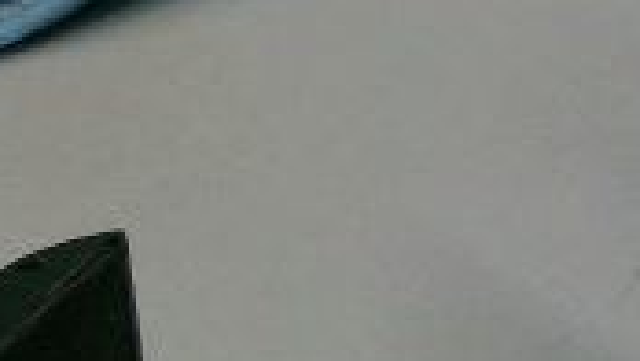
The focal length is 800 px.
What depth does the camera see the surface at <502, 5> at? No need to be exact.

roughly 0.21 m

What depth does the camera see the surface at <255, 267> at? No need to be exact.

roughly 0.18 m

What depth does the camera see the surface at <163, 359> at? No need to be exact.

roughly 0.17 m

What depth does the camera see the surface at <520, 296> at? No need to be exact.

roughly 0.15 m

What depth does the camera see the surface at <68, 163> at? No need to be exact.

roughly 0.23 m

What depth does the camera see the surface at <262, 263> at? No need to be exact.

roughly 0.18 m

